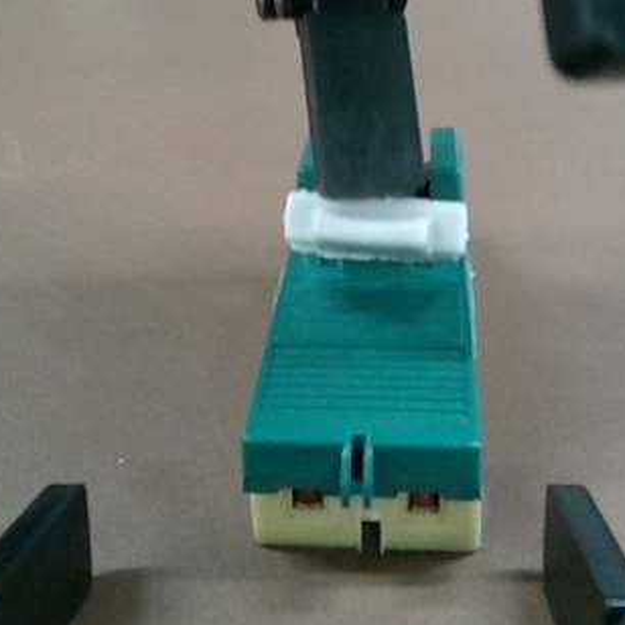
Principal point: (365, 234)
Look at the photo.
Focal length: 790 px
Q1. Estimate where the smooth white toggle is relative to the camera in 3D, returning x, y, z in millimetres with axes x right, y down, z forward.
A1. (2, -2, 173)

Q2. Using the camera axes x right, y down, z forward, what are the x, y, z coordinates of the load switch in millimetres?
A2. (1, 31, 149)

